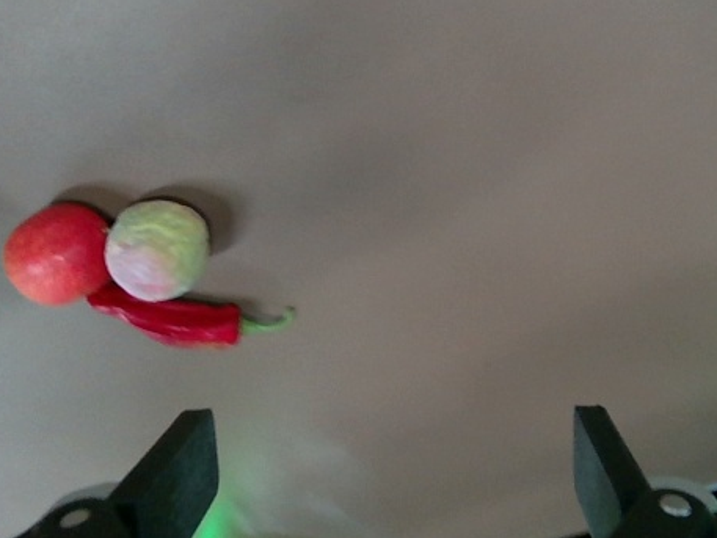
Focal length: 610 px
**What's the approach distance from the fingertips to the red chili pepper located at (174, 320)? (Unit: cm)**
37 cm

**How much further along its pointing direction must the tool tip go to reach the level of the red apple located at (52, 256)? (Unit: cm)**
28 cm

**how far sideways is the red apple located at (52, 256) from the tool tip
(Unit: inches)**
11 in to the left

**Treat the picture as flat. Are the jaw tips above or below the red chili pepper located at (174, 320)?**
Below

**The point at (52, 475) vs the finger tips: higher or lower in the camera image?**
Lower

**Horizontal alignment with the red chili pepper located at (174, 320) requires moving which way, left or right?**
Left

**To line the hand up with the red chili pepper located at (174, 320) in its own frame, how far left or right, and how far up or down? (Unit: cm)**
22 cm to the left and 9 cm down

